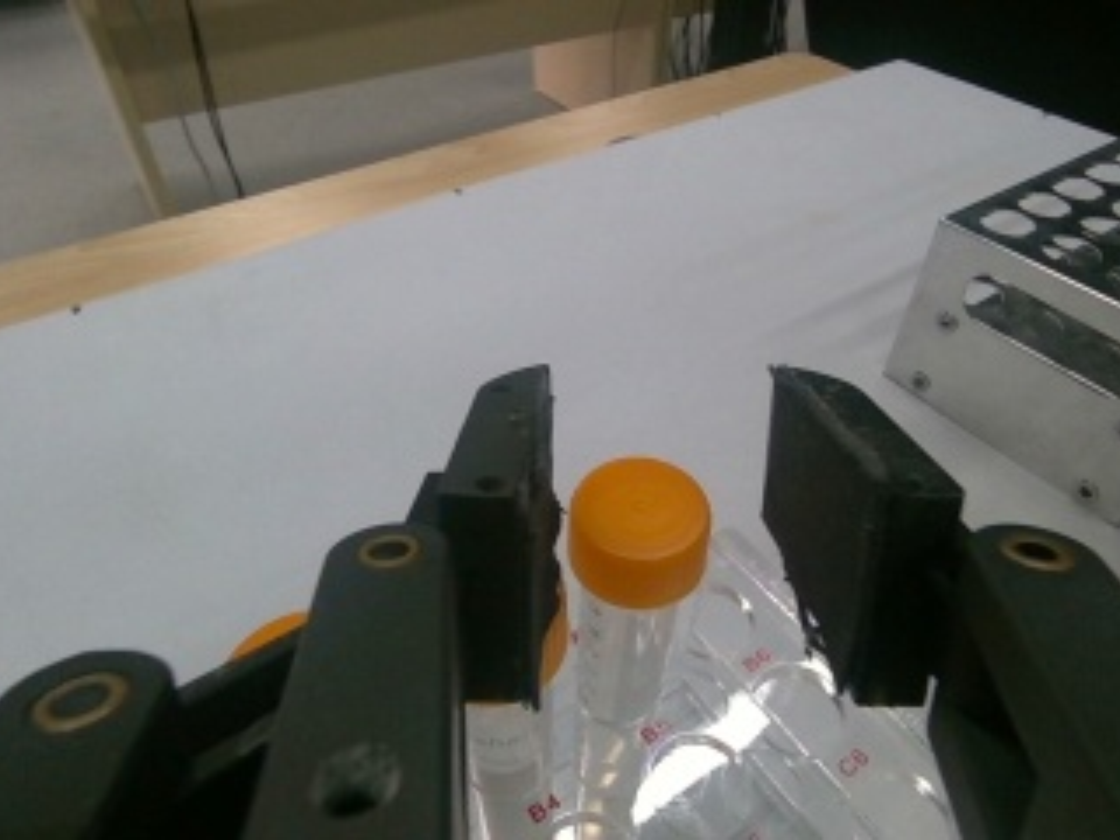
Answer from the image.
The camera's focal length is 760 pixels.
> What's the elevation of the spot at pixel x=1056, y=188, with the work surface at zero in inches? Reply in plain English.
The spot at pixel x=1056, y=188 is 2.9 inches above the work surface.
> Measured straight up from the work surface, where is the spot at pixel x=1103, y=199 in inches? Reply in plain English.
Relative to the work surface, the height of the spot at pixel x=1103, y=199 is 2.9 inches.
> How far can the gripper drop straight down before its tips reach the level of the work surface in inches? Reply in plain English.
The tool tip's height over the work surface is 4.8 inches.
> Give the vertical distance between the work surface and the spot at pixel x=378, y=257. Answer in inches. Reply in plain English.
The spot at pixel x=378, y=257 is 0.0 inches above the work surface.
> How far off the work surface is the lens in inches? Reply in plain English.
The camera is 8.1 inches above the work surface.
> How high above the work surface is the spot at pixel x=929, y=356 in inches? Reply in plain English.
The spot at pixel x=929, y=356 is 0.8 inches above the work surface.
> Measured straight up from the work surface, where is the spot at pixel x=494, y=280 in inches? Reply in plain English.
The spot at pixel x=494, y=280 is 0.0 inches above the work surface.
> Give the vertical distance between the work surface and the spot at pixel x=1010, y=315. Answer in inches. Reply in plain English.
The spot at pixel x=1010, y=315 is 1.8 inches above the work surface.
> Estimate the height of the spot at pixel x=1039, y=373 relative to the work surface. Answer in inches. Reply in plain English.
Relative to the work surface, the height of the spot at pixel x=1039, y=373 is 1.5 inches.
